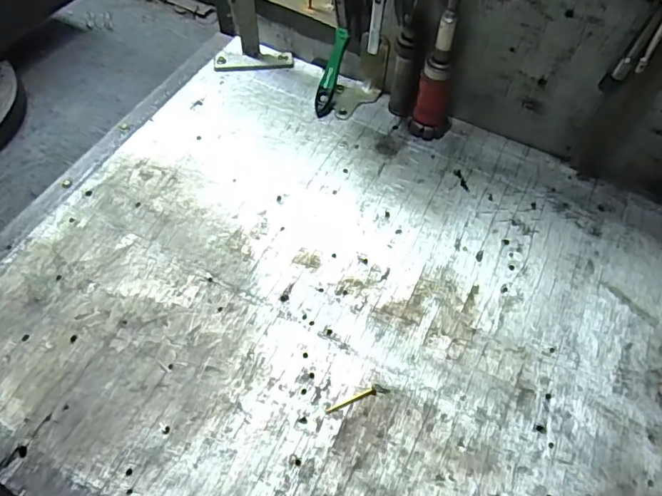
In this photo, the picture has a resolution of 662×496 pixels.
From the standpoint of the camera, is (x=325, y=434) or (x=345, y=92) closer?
(x=325, y=434)

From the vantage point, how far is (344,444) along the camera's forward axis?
16.77 inches

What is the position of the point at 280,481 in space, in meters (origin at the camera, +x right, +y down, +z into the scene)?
(-0.042, 0.194, 0.409)

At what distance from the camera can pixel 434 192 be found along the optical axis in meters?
0.574

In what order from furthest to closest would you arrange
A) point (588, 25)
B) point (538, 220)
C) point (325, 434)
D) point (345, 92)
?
point (345, 92), point (538, 220), point (588, 25), point (325, 434)

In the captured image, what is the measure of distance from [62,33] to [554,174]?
73.3cm

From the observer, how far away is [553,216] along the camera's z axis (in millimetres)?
561

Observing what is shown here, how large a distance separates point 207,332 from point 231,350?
1.19 inches

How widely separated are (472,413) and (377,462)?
0.318 ft

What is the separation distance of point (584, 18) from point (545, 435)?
0.389 meters

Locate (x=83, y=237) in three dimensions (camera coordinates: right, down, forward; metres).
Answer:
(-0.263, -0.011, 0.524)

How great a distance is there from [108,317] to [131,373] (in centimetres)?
6.3

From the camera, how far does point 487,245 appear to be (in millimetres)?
540

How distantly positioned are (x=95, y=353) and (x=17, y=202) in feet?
0.835

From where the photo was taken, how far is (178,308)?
1.595 ft

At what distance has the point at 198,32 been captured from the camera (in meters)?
0.761

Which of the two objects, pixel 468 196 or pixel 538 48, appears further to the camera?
pixel 468 196

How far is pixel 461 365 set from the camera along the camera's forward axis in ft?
1.536

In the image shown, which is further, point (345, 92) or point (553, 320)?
point (345, 92)

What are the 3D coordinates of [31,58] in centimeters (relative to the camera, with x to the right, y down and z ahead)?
(-43.1, -27.4, 71.0)

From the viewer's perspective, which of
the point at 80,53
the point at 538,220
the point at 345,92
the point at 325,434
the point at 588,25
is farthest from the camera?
the point at 80,53

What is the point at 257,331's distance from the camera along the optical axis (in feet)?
1.568

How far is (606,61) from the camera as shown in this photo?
1.612 ft
